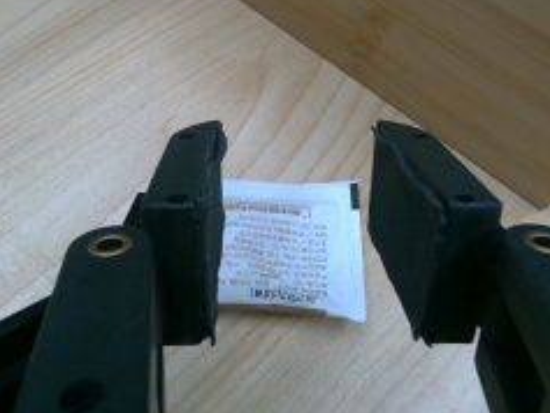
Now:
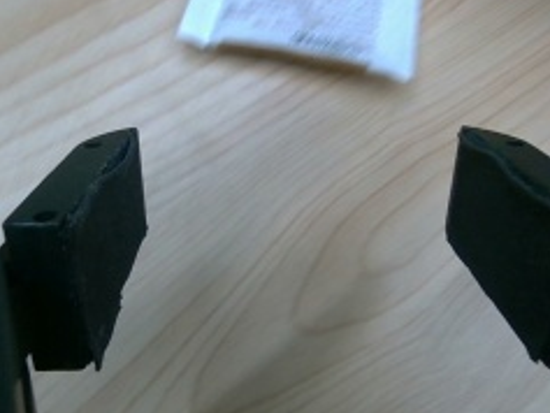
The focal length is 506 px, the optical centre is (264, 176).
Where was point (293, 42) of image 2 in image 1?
[253, 296]
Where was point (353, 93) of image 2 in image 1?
[313, 334]
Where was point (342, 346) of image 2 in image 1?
out of view
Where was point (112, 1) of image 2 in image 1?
hidden
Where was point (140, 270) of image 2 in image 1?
out of view
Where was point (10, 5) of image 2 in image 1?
out of view
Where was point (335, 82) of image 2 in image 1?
[294, 324]
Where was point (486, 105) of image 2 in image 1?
hidden
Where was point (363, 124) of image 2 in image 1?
[326, 367]
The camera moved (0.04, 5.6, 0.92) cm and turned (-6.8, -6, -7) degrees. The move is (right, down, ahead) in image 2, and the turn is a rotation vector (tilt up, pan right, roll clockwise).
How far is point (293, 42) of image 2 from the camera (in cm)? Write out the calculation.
In image 1: (253, 296)
Lens distortion: small
With the camera's turn undone = (253, 296) rotated by (6.8, 6, 7) degrees = (295, 235)
Parallax in y = 235 - 42 = 193 px
Pixels from centre = 235 - 176 = 59 px
Depth = (focal length * move down - pixels from centre * move ahead) / parallax = (506 * 5.6 - 59 * 0.92) / 193 = (2833.6 - 54.28) / 193 = 2779.32 / 193 = 14.4 cm
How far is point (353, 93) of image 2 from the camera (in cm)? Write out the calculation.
In image 1: (313, 334)
Lens distortion: small
With the camera's turn undone = (313, 334) rotated by (6.8, 6, 7) degrees = (349, 280)
Parallax in y = 280 - 93 = 187 px
Pixels from centre = 280 - 176 = 104 px
Depth = (focal length * move down - pixels from centre * move ahead) / parallax = (506 * 5.6 - 104 * 0.92) / 187 = (2833.6 - 95.68) / 187 = 2737.92 / 187 = 14.6 cm
